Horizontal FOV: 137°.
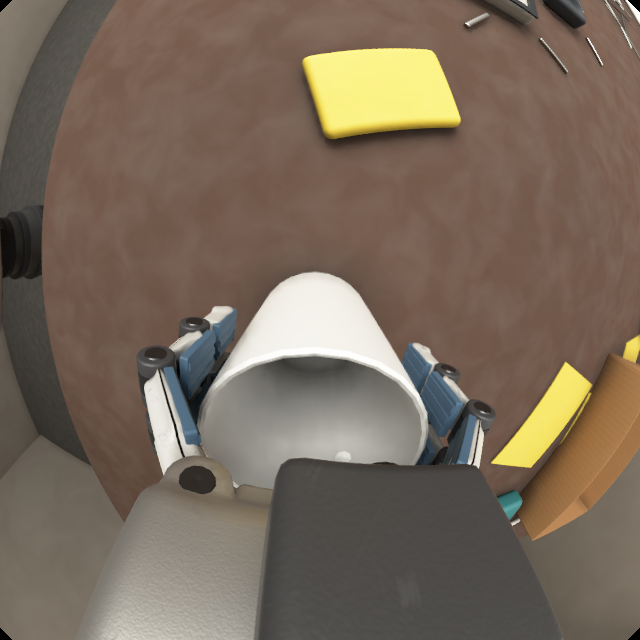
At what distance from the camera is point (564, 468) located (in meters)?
0.31

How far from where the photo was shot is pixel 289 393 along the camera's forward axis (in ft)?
0.71

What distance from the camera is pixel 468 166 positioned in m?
0.20

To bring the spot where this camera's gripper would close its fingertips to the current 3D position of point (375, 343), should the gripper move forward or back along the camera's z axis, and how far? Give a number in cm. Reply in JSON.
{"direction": "back", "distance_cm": 4.0}

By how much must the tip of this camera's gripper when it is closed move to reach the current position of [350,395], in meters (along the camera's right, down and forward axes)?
(0.026, 0.031, 0.057)

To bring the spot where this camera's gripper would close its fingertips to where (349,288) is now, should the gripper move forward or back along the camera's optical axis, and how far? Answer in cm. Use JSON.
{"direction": "forward", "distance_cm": 6.1}

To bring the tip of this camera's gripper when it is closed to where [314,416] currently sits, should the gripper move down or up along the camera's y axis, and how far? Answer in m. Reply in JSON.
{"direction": "down", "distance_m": 0.045}

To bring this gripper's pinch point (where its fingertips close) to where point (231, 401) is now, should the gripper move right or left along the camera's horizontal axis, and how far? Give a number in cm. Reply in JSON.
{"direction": "left", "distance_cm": 4.9}

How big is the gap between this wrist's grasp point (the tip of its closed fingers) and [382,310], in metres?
0.12

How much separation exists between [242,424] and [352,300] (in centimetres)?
10.1

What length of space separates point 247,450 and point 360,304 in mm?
113

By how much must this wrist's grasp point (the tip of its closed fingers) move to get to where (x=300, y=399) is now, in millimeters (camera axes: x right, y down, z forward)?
(-15, 37, 66)

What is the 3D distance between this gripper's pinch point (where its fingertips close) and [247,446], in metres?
0.06

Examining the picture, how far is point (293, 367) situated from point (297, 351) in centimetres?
17.2

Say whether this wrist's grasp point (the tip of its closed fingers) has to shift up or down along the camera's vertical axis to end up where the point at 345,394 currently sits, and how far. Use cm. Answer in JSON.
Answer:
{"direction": "down", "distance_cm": 3.2}

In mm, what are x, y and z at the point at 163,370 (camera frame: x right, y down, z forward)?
(-52, 17, 78)

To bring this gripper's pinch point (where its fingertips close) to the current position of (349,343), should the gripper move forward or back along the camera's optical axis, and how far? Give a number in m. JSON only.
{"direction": "back", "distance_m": 0.053}

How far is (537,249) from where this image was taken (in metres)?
0.22

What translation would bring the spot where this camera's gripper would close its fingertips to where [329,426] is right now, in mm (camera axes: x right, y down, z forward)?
(8, 48, 34)

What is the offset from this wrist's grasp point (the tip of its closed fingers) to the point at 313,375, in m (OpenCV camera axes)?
(-0.005, 0.025, 0.105)
